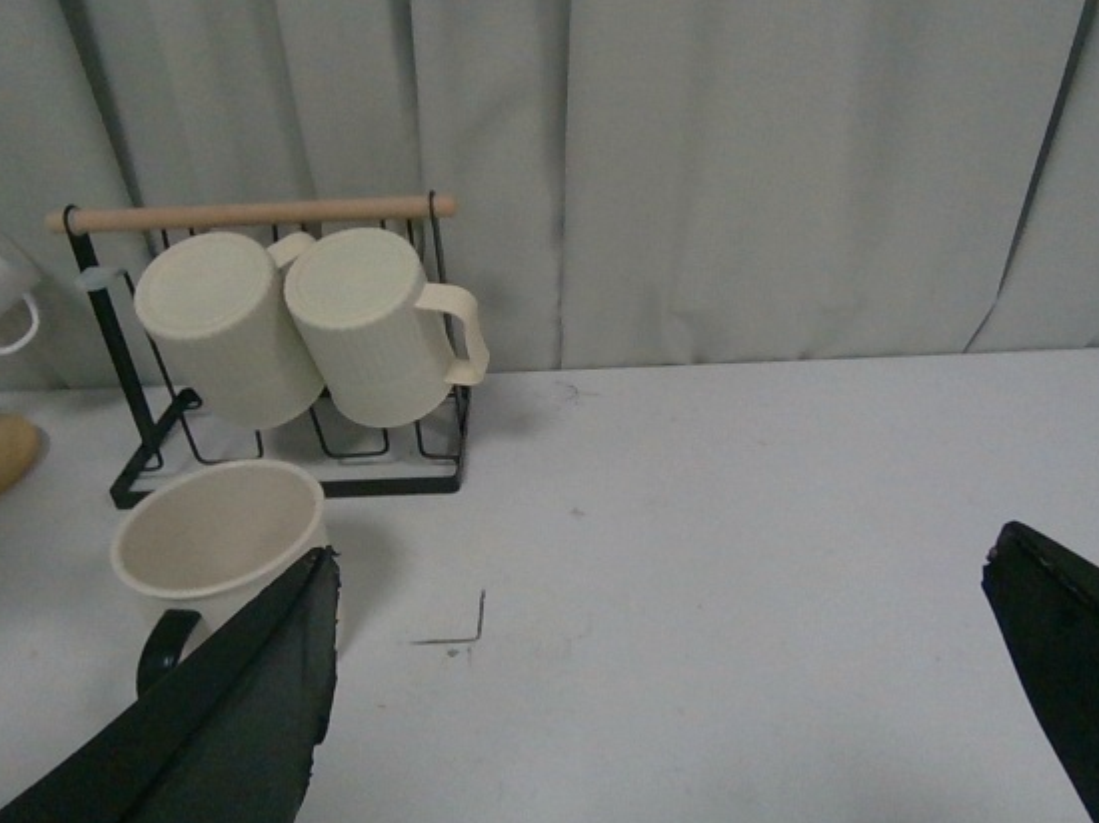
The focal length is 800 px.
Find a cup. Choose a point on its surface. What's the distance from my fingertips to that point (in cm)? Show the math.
Where the fingertips would meet: pixel (628, 551), depth ≈ 10.0 cm
Cup: pixel (216, 532), depth ≈ 40.9 cm
Ahead = object depth − fingertip depth = 40.9 − 10.0 = 30.9 cm
Right of the fingertips ≈ -18.8 cm
Down from the fingertips ≈ 6.0 cm
Distance = √(ahead² + right² + down²) = √(30.9² + (-18.8)² + 6.0²) = 36.7 cm
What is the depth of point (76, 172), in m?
0.52
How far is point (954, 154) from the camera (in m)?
0.53
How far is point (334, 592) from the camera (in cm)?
10.1
